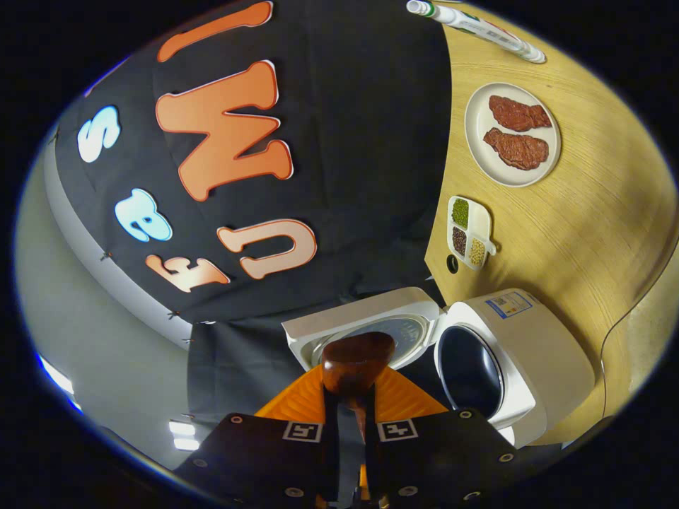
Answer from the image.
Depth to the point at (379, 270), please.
Roughly 99.5 centimetres.
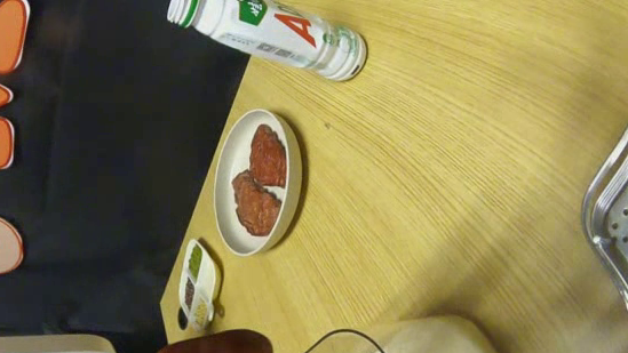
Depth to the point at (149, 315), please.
Roughly 102.1 centimetres.
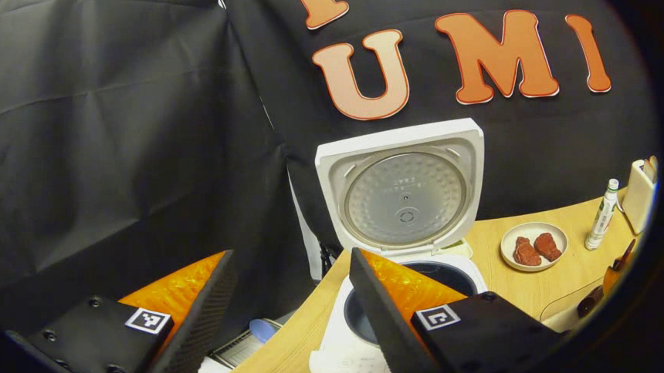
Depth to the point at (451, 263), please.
Roughly 38.9 centimetres.
